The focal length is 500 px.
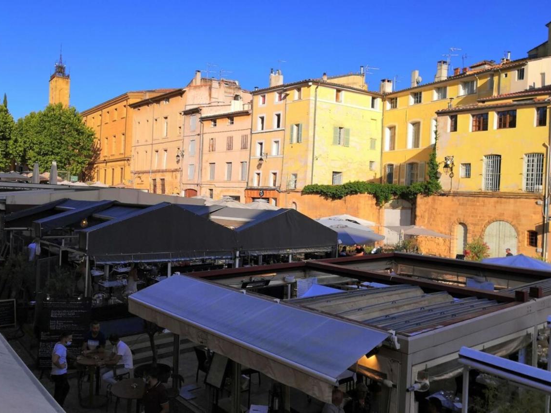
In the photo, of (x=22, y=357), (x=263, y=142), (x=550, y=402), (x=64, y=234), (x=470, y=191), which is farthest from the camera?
(x=263, y=142)

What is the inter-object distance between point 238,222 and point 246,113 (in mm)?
25933

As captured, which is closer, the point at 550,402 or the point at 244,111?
the point at 550,402

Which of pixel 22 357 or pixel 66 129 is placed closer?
pixel 22 357

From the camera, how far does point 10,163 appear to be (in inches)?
1673

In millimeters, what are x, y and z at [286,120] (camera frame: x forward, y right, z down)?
(35347, 753, -6101)

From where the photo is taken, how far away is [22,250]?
1386 cm

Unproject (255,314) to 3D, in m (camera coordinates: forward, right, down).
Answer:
(5.17, -0.21, 1.12)

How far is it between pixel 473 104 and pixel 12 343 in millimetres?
25220

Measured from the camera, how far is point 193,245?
10.3m

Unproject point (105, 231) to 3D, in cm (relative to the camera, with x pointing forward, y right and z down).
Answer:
(906, -308, 45)

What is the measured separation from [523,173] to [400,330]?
74.0ft

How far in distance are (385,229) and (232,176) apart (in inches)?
530

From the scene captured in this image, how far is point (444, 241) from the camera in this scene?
2663 centimetres

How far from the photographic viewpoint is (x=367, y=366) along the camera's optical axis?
4371mm

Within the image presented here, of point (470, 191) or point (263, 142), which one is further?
point (263, 142)

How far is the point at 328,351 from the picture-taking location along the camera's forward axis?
13.6ft

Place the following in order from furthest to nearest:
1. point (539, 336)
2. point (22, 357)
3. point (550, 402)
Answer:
point (22, 357) → point (539, 336) → point (550, 402)

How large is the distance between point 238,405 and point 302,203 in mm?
28223

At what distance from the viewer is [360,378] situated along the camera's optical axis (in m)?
5.98

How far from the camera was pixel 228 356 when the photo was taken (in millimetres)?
4897

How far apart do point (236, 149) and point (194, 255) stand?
29203 millimetres

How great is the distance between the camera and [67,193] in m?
16.1
